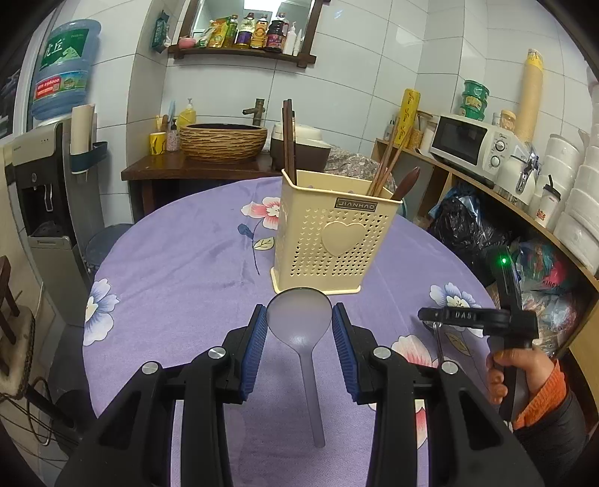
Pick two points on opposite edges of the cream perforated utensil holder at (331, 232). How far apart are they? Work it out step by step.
Real span ≈ 16.8 cm
Edge pixels: (329, 294), (342, 176)
Span in pixels = √((342 - 329)² + (294 - 176)²) = 119 px
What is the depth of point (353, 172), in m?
0.883
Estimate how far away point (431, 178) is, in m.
1.080
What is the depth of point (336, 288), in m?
0.330
